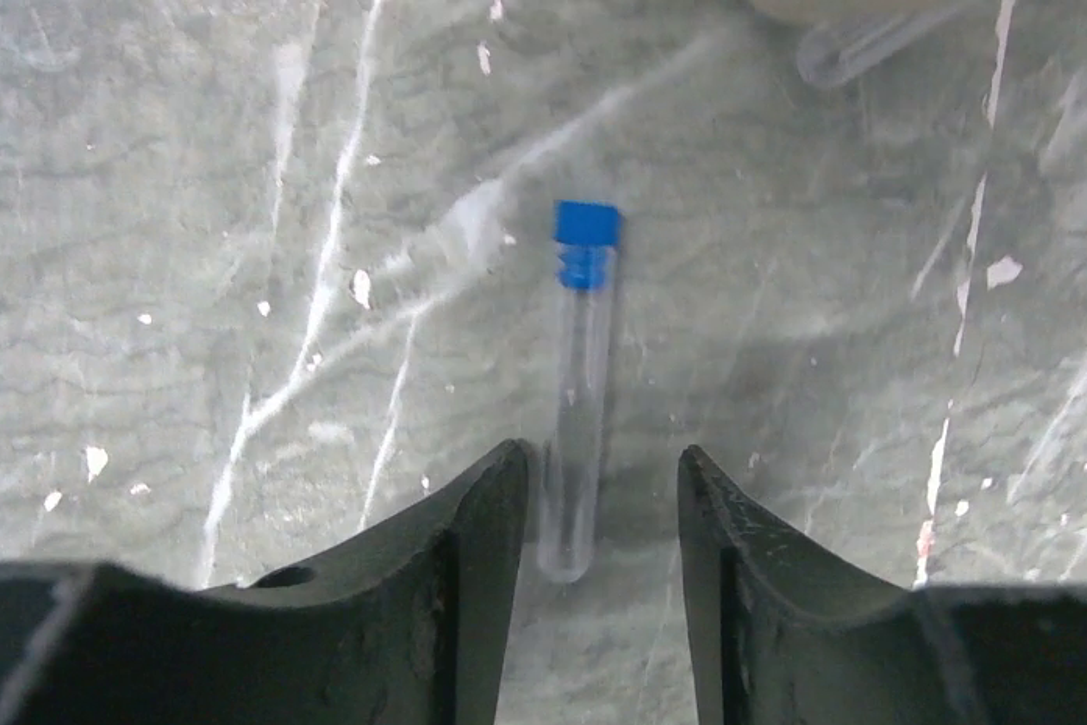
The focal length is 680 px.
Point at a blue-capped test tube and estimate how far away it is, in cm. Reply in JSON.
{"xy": [587, 234], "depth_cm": 14.0}
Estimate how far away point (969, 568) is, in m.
0.177
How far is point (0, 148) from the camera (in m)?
0.124
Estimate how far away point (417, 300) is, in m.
0.141
